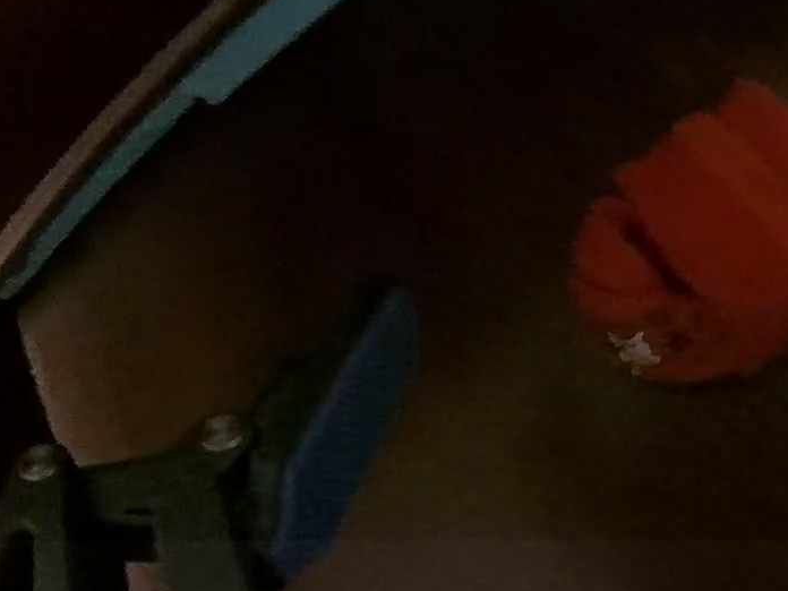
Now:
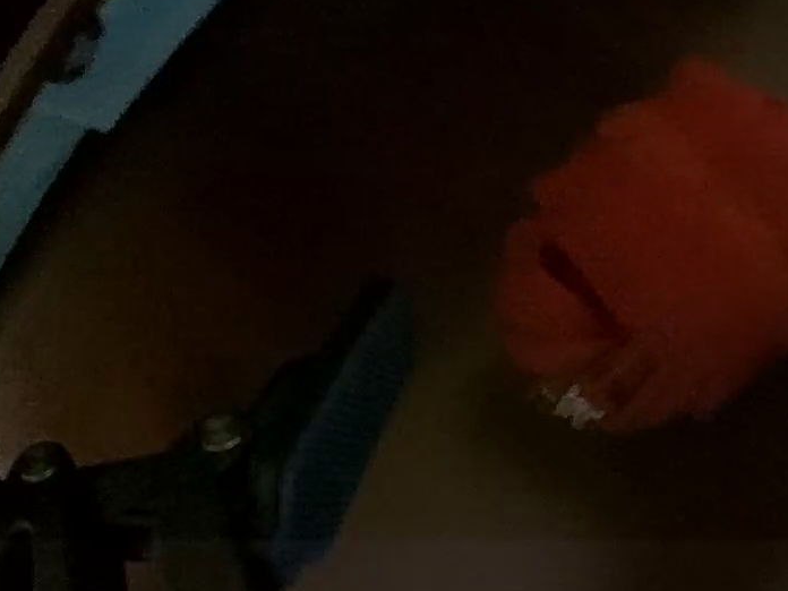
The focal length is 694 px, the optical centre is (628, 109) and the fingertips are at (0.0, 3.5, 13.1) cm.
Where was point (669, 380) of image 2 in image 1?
[721, 337]
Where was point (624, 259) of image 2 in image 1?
[696, 225]
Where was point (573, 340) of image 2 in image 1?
[642, 295]
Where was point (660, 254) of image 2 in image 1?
[725, 223]
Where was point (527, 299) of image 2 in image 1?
[604, 260]
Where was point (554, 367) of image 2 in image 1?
[624, 317]
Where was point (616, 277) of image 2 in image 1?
[689, 239]
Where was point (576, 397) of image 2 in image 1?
[640, 343]
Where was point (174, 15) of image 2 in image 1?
[298, 10]
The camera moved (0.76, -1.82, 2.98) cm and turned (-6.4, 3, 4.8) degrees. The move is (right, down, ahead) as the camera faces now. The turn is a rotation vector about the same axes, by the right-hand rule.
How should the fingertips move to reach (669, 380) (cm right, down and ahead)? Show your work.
Same point in image 1: (721, 337)
Lens distortion: small
Corrected for the turn = (721, 337) rotated by (6.4, -3, -4.8) degrees = (697, 246)
Parallax in y = 246 - 380 = -134 px
Pixels from centre = 246 - 109 = 137 px
Depth = (focal length · move down - pixels from centre · move ahead) / parallax = (694 · (-1.82) - 137 · 2.98) / (-134) = (-1263.08 - 408.26) / (-134) = -1671.34 / (-134) = 12.5 cm
Right of the camera ≈ 0.8 cm
Down from the camera ≈ 5.2 cm
Offset = (right, down, depth) - fingertips = (0.8, 5.2, 12.5) - (0.0, 3.5, 13.1) = (0.8, 1.7, -0.6) cm
If I closed now, would that point be between the fingertips? maybe
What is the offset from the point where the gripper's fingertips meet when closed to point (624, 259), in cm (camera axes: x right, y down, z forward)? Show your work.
Same point in image 1: (696, 225)
Lens distortion: small
Corrected for the turn = (696, 225) rotated by (6.4, -3, -4.8) degrees = (665, 142)
Parallax in y = 142 - 259 = -117 px
Pixels from centre = 142 - 109 = 33 px
Depth = (focal length · move down - pixels from centre · move ahead) / parallax = (694 · (-1.82) - 33 · 2.98) / (-117) = (-1263.08 - 98.34) / (-117) = -1361.42 / (-117) = 11.6 cm
Right of the camera = (x - centre x) · depth / focal length = (624 - 628) · 11.6 / 694 = -0.1 cm
Down from the camera = (y - centre y) · depth / focal length = (259 - 109) · 11.6 / 694 = 2.5 cm
Offset = (right, down, depth) - fingertips = (-0.1, 2.5, 11.6) - (0.0, 3.5, 13.1) = (-0.1, -1.0, -1.5) cm
If I closed now, would that point be between the fingertips? maybe
